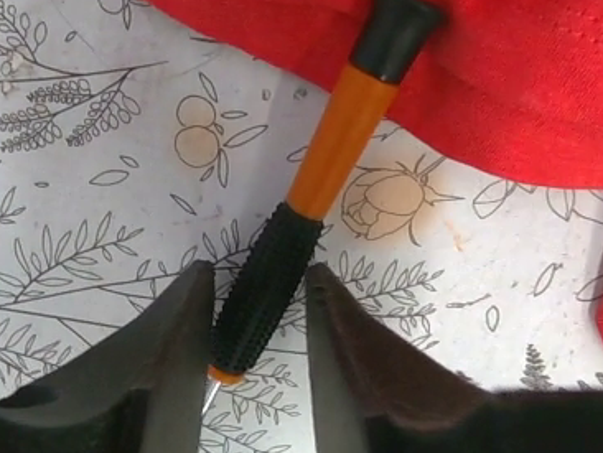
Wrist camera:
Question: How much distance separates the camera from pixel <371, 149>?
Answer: About 144mm

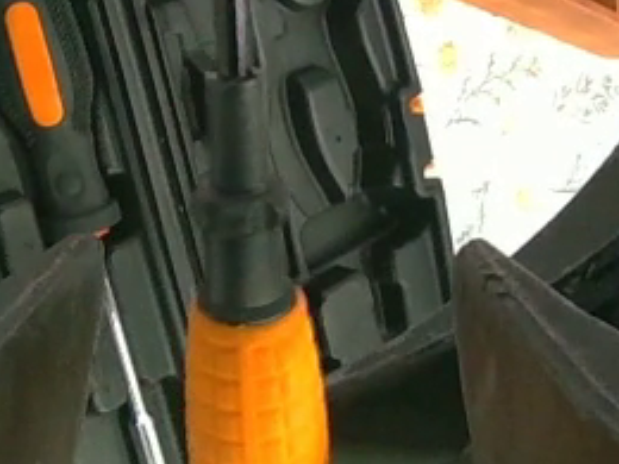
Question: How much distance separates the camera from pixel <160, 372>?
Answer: About 330mm

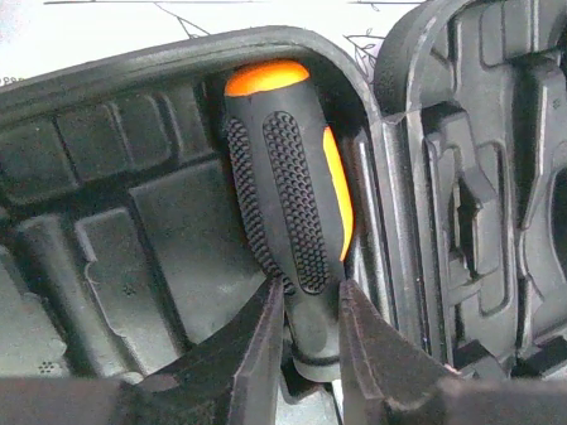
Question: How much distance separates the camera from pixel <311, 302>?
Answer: About 141mm

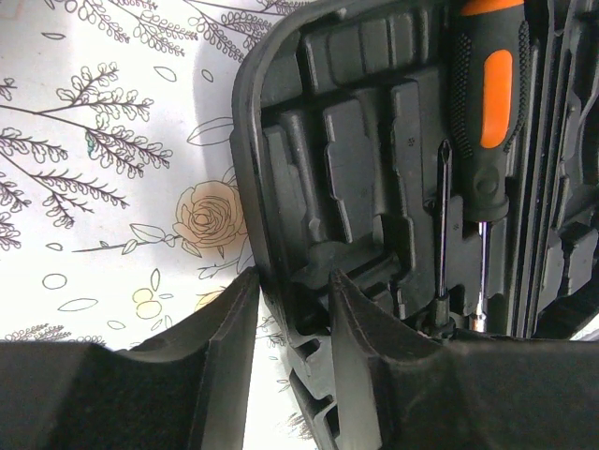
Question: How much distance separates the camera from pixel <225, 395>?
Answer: About 77mm

